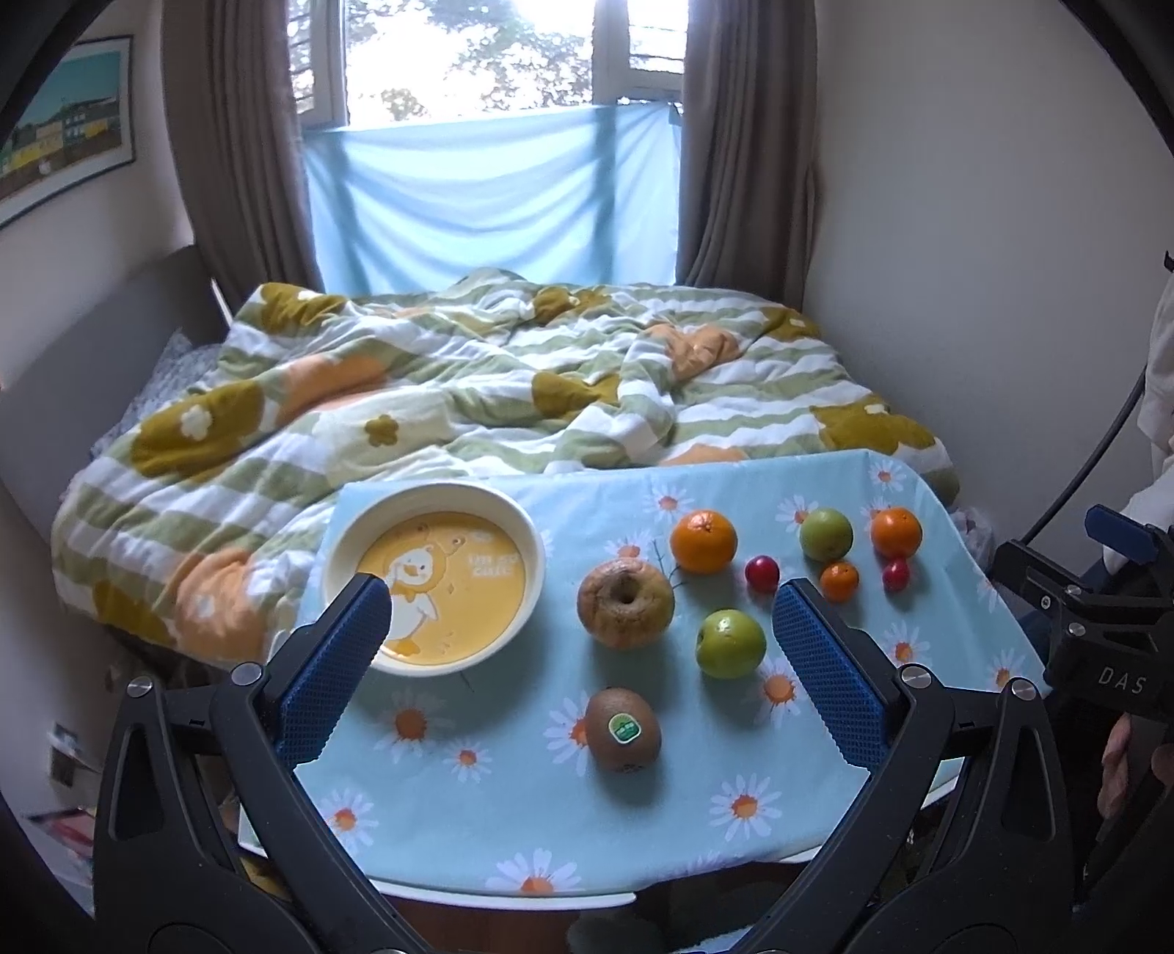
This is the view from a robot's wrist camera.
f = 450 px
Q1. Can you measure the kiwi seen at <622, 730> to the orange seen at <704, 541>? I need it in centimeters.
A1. 16.8

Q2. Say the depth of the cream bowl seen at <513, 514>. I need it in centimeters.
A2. 39.9

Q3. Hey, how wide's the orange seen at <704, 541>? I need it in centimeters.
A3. 5.7

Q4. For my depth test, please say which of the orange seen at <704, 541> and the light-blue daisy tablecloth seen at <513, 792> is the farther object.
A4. orange

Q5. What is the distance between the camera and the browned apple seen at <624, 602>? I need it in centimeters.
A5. 31.0

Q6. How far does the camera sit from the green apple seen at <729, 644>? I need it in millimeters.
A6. 282

